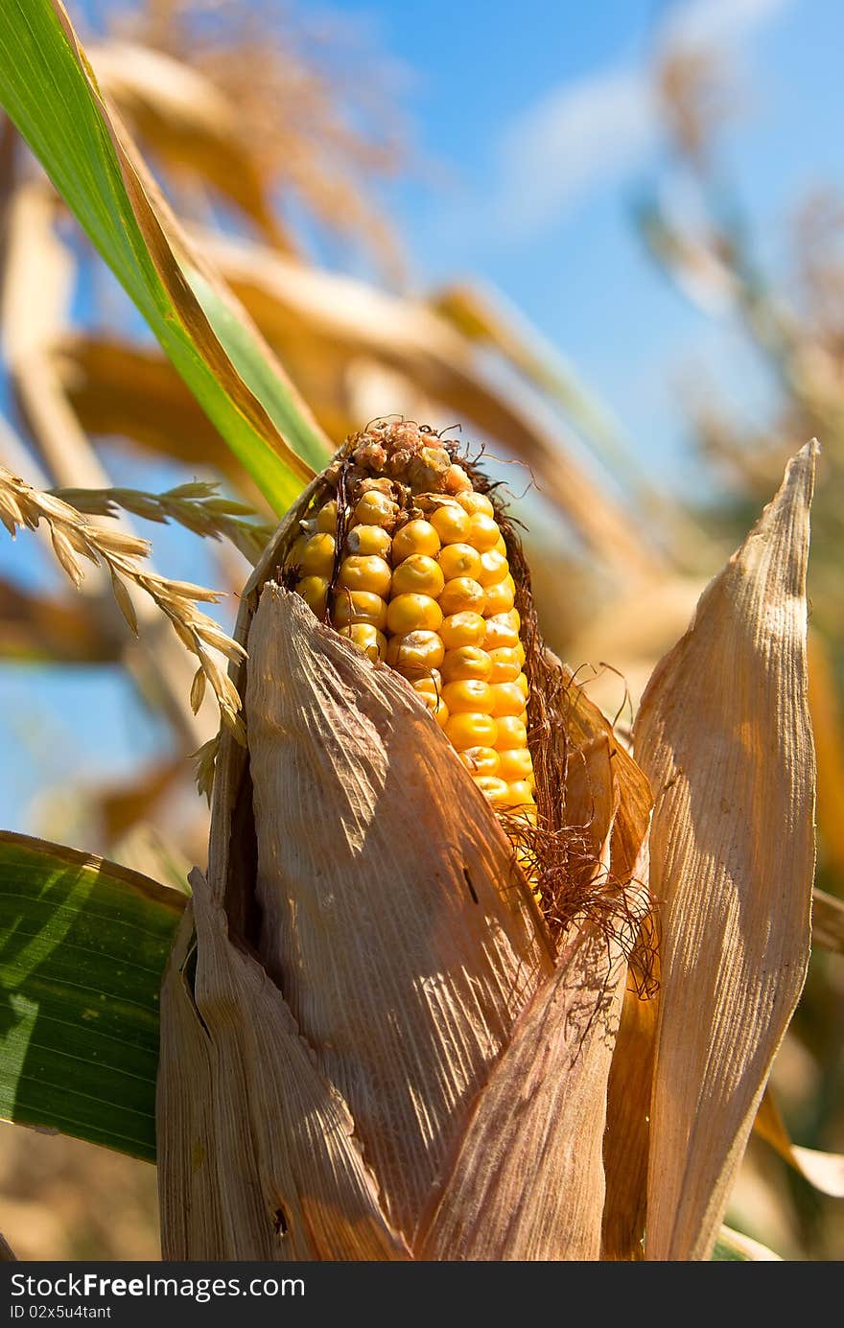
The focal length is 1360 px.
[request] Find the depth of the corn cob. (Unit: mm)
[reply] 232 millimeters.
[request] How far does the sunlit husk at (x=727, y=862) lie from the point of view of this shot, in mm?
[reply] 238 millimeters.
